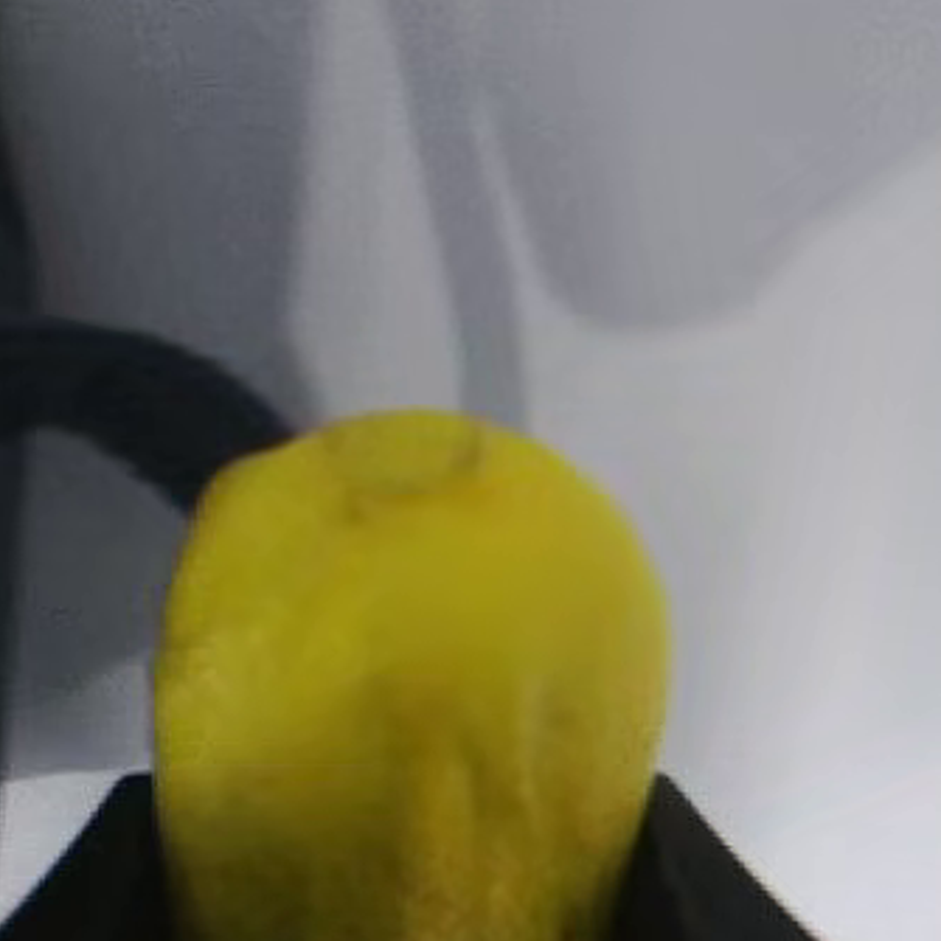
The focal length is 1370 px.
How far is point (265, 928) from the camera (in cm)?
10.4
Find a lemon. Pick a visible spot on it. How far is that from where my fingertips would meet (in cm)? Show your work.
Where the fingertips would meet: pixel (388, 867), depth ≈ 12.1 cm
Lemon: pixel (411, 669), depth ≈ 10.3 cm
Forward = object depth - fingertip depth = 10.3 - 12.1 = -1.8 cm
Right of the fingertips ≈ 0.2 cm
Down from the fingertips ≈ -1.9 cm
Straight-line distance = sqrt(forward^2 + right^2 + down^2) = sqrt((-1.8)^2 + 0.2^2 + (-1.9)^2) = 2.6 cm
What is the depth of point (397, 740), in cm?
10.2
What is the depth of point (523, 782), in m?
0.10
